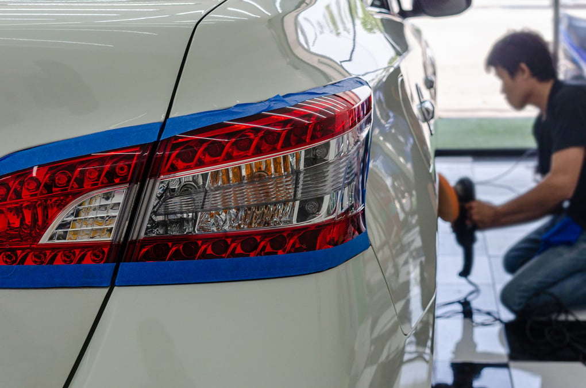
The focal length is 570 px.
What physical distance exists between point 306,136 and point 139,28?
0.84ft

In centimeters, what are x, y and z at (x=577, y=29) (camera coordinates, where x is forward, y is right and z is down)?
(454, 226, -131)

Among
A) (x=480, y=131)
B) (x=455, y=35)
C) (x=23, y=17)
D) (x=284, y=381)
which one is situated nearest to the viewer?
(x=284, y=381)

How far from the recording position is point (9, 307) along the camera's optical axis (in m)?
0.64

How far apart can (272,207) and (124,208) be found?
0.53ft

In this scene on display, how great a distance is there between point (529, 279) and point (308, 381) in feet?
6.98

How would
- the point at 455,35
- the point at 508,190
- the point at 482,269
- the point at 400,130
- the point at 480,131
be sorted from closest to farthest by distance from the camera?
the point at 400,130, the point at 482,269, the point at 508,190, the point at 480,131, the point at 455,35

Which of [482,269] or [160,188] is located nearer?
[160,188]

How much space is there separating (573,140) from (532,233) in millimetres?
642

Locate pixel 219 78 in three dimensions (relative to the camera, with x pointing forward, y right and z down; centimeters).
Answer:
(65, -8, -13)

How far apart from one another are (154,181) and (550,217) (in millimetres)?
2994

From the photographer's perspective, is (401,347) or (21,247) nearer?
(21,247)

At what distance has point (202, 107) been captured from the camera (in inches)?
24.9

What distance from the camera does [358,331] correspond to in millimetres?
655

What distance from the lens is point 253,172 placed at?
0.63 m

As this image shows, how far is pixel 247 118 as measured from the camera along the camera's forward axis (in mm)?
627

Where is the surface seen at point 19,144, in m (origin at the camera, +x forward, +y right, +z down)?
(0.63, -0.30, -0.05)

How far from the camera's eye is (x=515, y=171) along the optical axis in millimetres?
4484

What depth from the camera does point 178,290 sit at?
62 centimetres

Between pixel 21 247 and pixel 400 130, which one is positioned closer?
pixel 21 247

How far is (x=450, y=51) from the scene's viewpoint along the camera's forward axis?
7.01 metres

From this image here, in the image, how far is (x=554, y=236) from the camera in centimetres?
260

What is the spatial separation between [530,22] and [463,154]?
240cm
